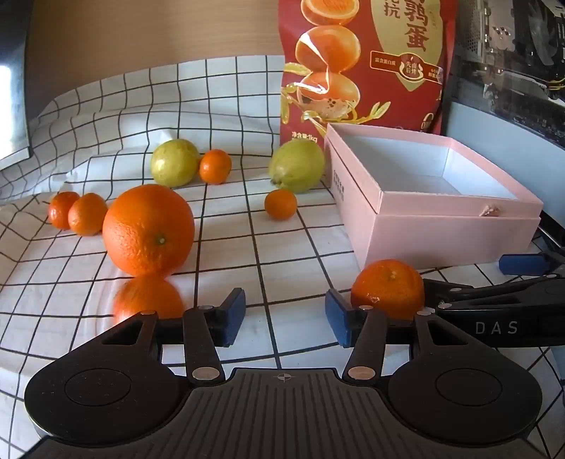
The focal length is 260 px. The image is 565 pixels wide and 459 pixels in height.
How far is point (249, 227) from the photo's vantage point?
0.789 feet

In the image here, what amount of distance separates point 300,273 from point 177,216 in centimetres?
9.6

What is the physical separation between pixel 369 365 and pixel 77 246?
0.279 meters

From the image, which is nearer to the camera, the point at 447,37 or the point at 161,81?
the point at 447,37

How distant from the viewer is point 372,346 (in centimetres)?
7.2

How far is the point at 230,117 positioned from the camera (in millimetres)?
368

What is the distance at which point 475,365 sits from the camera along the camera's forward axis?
0.172 ft

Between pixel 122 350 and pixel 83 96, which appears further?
pixel 83 96

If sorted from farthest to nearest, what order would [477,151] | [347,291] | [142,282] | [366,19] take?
[477,151], [366,19], [347,291], [142,282]

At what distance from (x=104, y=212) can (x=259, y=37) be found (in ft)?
1.102

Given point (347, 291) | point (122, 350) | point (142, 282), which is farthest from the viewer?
point (347, 291)

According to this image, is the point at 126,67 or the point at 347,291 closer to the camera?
the point at 347,291

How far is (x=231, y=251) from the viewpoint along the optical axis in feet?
0.696

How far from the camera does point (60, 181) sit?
0.293 m

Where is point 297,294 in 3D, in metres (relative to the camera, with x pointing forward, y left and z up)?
(0.176, -0.010, -0.041)

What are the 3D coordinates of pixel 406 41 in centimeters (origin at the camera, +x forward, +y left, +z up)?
(25.2, -16.5, 25.3)

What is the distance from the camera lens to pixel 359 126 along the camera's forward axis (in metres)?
0.310

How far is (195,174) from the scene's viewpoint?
0.302 metres

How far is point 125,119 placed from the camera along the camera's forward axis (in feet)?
1.016

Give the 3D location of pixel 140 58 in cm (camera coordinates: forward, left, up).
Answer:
(30.8, 22.6, 27.8)

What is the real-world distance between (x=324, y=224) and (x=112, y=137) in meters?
0.330

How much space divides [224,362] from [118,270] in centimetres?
12.6
